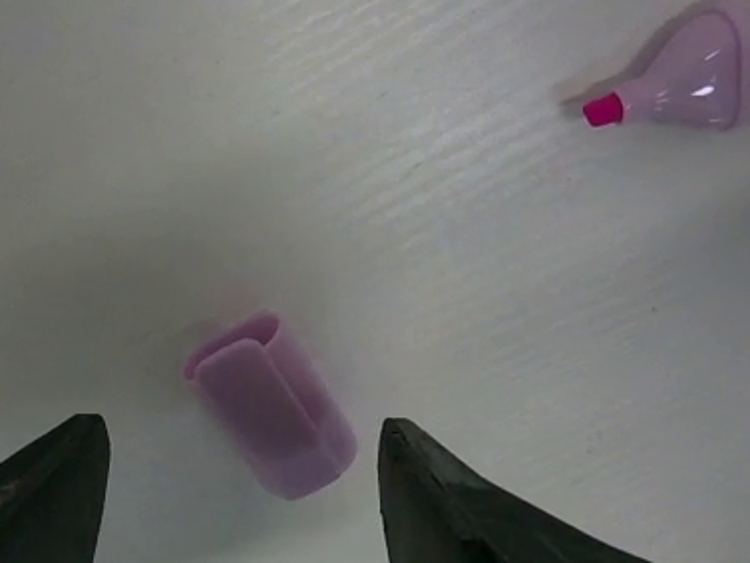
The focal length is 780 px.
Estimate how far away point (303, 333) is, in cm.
16.3
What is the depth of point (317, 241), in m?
0.153
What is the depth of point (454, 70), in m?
0.140
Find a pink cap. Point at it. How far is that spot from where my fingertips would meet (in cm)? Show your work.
Where the fingertips would meet: at (239, 430), depth: about 14.9 cm
Pink cap: at (253, 375), depth: about 15.5 cm
Ahead = object depth - fingertip depth = 15.5 - 14.9 = 0.6 cm
Right of the fingertips: about 0.3 cm
Down from the fingertips: about -1.0 cm
Straight-line distance = sqrt(ahead^2 + right^2 + down^2) = sqrt(0.6^2 + 0.3^2 + (-1.0)^2) = 1.2 cm
